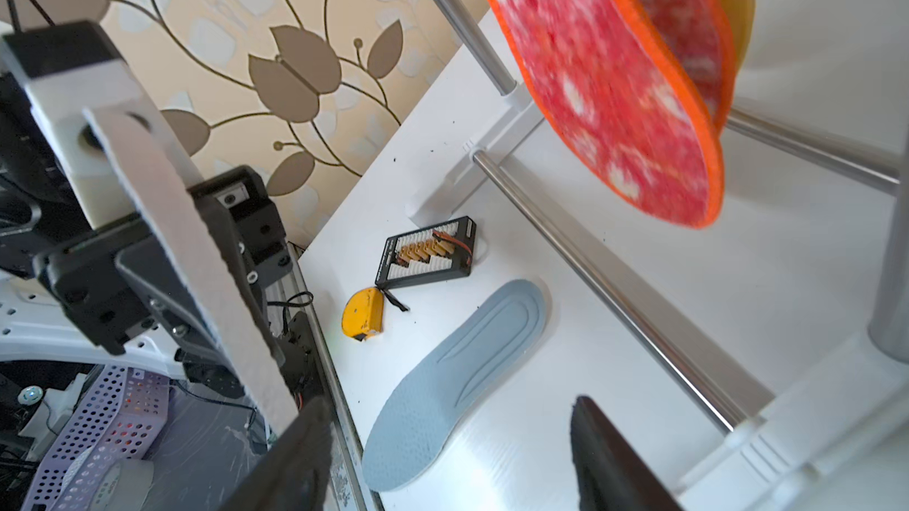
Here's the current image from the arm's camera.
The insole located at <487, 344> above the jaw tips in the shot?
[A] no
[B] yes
B

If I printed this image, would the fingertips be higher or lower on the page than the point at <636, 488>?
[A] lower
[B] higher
B

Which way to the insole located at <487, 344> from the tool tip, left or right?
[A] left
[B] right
B

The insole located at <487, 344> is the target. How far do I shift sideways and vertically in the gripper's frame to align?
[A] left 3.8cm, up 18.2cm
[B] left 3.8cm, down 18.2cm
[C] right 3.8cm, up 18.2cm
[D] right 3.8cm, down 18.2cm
D

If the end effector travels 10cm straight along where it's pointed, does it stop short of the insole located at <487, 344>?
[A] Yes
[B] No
A

